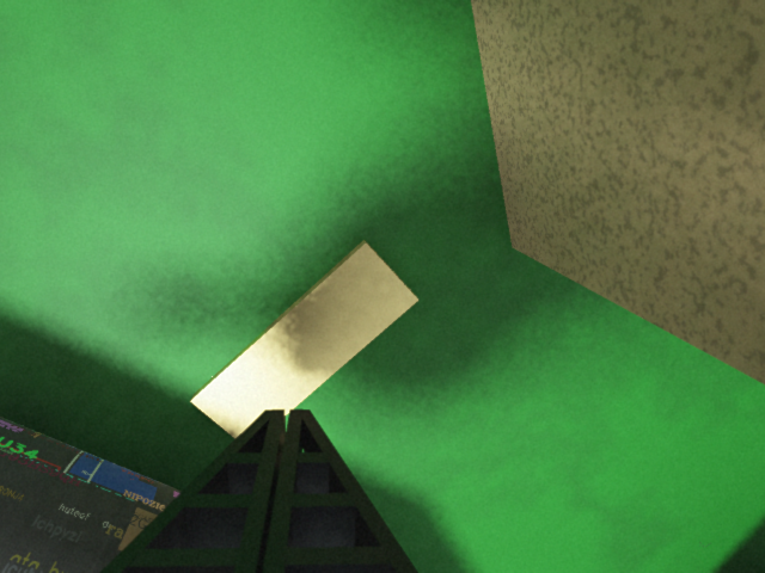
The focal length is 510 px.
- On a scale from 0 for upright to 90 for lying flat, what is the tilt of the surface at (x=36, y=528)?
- 16 deg
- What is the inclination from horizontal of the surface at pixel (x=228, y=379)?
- 1 deg
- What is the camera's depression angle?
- 71 deg
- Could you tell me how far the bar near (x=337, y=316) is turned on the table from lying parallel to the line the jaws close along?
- 43 deg
